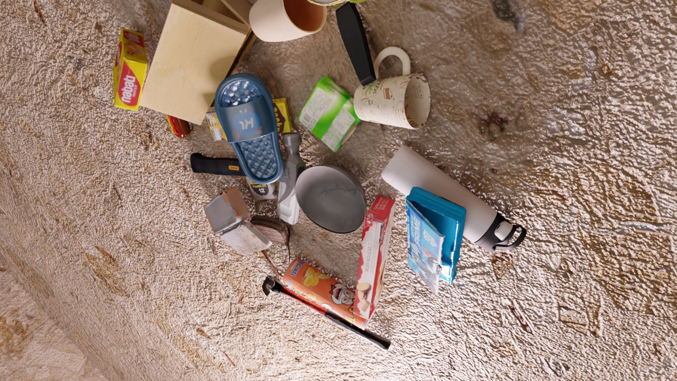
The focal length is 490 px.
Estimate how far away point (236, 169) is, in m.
0.98
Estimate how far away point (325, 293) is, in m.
1.05
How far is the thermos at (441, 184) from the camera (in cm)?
77.7
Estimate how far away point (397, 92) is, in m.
0.70
